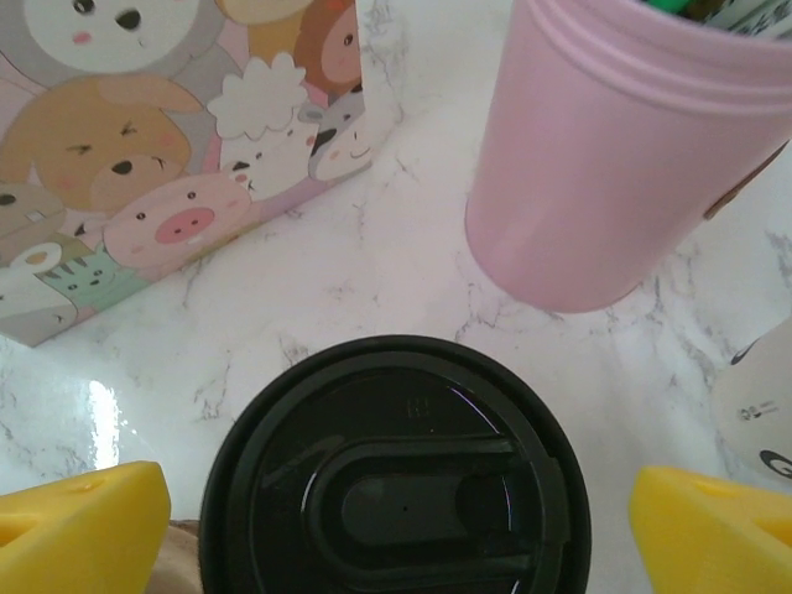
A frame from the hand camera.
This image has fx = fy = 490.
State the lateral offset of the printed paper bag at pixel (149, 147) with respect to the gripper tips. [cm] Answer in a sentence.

It's 9.7 cm left.

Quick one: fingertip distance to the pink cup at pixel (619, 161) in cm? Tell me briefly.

About 12.6 cm from the pink cup at pixel (619, 161).

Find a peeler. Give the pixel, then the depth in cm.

This photo doesn't show any peeler.

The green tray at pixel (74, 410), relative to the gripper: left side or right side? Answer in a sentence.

I don't see any green tray in this image.

